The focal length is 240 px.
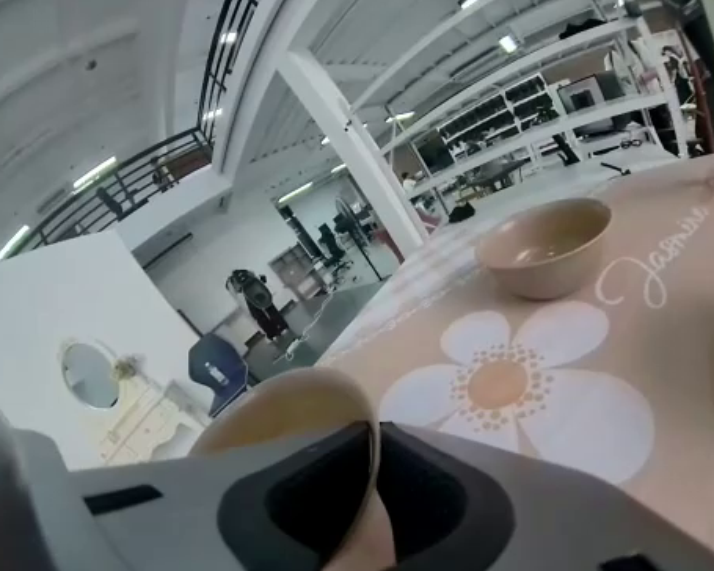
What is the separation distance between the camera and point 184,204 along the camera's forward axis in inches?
123.09

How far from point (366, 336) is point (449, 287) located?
126 millimetres

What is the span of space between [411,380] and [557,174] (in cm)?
219.8

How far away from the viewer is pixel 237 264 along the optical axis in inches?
178.28

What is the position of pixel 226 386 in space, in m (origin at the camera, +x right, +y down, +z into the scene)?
(-1.068, 0.798, 1.706)

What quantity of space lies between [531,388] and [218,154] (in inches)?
159.75

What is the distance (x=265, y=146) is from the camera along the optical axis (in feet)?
11.819

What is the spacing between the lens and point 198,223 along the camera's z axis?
416.9 cm

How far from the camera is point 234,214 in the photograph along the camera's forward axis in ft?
15.031

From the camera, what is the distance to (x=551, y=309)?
0.149 meters

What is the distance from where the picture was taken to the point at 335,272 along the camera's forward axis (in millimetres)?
5900

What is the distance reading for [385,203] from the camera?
6.562 ft

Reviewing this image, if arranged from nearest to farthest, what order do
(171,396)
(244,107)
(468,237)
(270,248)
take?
(468,237) → (171,396) → (244,107) → (270,248)

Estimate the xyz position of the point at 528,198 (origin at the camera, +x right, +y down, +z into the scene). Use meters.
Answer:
(1.179, -0.636, 1.383)

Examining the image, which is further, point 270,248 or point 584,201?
point 270,248

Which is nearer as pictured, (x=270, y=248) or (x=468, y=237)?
(x=468, y=237)

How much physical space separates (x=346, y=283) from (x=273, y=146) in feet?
9.410

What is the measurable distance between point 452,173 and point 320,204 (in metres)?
4.926

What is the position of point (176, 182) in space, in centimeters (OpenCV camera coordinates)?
(-291.1, -168.7, 324.0)

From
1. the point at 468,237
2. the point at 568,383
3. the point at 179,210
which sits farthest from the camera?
the point at 179,210

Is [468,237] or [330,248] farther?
[330,248]

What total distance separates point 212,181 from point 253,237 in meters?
1.543

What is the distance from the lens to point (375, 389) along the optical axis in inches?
8.15
